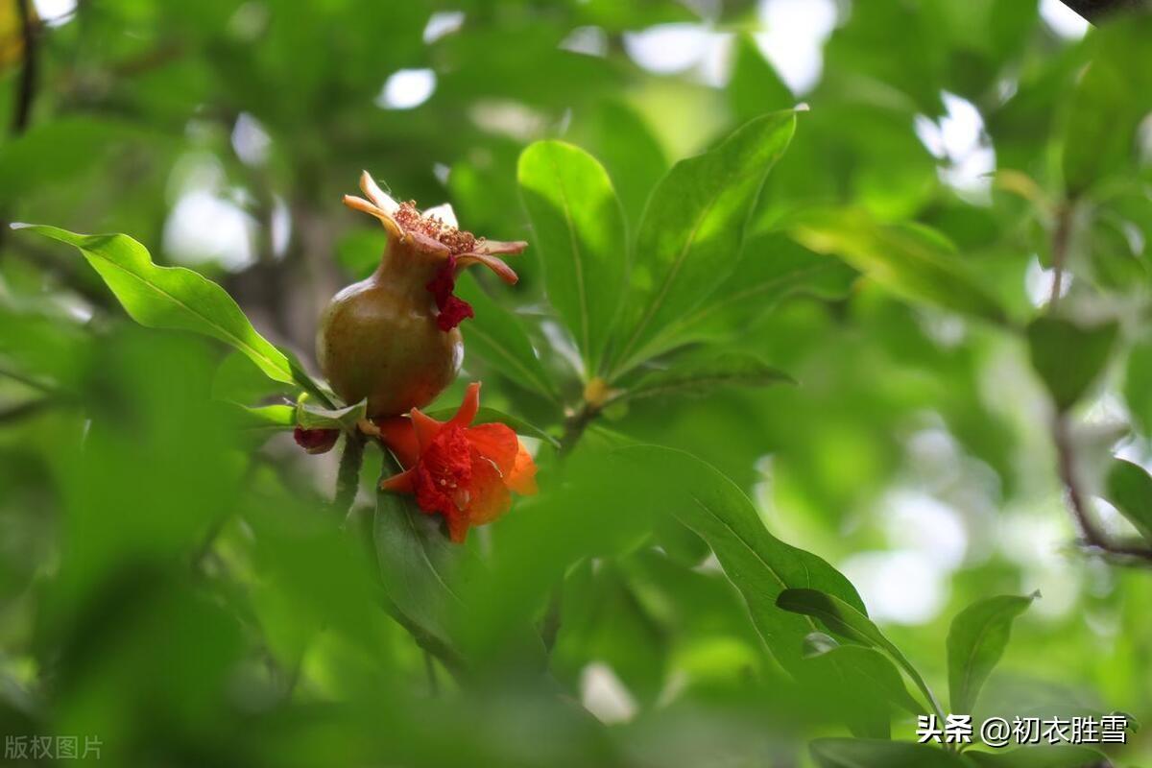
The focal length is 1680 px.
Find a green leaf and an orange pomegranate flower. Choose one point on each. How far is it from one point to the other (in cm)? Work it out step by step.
Green leaf: at (173, 298), depth ≈ 37.0 cm
Orange pomegranate flower: at (457, 464), depth ≈ 37.0 cm
Offset in the image plane ≈ 7.3 cm
Depth offset = 37.0 - 37.0 = 0.0 cm
Straight-line distance = sqrt(offset in the image plane^2 + depth offset^2) = sqrt(7.3^2 + 0.0^2) = 7.3 cm
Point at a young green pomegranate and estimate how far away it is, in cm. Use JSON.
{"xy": [404, 309], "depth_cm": 38.6}
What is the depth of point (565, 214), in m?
0.42
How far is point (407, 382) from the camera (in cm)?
38.1
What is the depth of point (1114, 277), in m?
0.44
